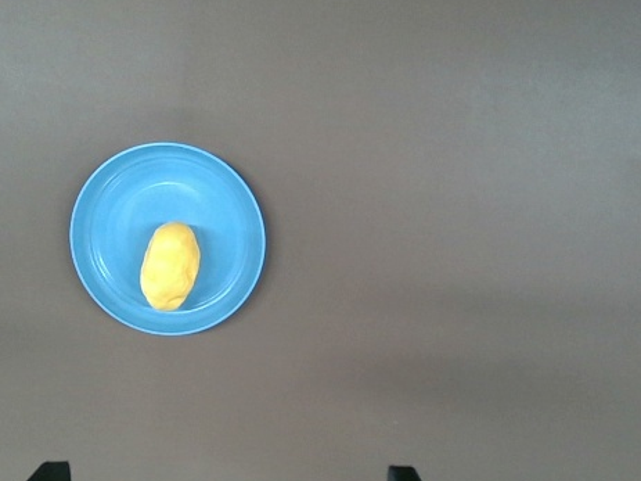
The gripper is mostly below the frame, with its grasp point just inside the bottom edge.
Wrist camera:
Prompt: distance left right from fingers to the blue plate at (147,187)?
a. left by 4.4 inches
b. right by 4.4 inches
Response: a

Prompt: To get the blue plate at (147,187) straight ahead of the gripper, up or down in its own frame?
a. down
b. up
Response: b

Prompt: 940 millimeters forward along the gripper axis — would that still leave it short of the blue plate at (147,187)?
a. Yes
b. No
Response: b

